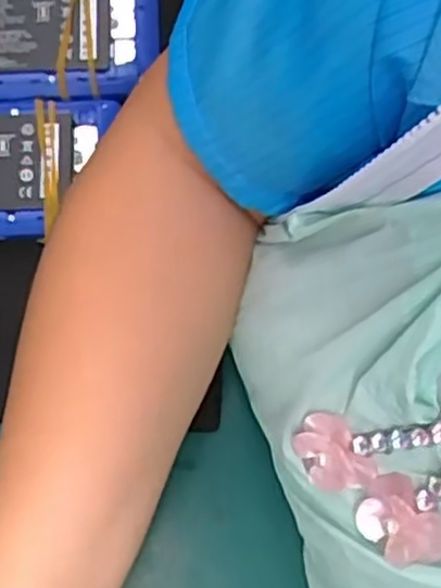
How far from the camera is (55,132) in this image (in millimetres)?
426

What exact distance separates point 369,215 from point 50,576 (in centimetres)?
17.2

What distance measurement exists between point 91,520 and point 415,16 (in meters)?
0.204

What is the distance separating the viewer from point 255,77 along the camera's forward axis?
295 mm

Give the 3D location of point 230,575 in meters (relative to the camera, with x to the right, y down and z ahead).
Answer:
(0.005, 0.148, 0.404)

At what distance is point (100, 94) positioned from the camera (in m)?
0.442

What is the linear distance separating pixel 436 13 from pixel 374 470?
6.82 inches

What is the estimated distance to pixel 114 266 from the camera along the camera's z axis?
0.314 m

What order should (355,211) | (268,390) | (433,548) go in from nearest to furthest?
(355,211) → (433,548) → (268,390)

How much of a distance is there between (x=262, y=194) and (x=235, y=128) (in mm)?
34

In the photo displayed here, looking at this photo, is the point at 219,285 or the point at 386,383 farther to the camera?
the point at 219,285

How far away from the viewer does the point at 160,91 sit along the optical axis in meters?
0.345

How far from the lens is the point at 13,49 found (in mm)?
438

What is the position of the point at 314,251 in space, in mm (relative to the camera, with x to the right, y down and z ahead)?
(35, -16, 308)

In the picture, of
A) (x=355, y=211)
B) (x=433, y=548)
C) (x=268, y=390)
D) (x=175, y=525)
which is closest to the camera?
(x=355, y=211)

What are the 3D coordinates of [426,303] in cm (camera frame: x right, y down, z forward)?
(6.7, 0.3, 26.6)

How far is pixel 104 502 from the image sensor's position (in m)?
0.290

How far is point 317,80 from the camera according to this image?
0.279m

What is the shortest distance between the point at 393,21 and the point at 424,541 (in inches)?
7.54

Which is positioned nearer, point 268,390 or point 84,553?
point 84,553

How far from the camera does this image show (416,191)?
25.3 centimetres

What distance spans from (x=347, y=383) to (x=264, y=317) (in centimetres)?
5.1

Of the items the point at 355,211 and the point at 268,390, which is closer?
the point at 355,211
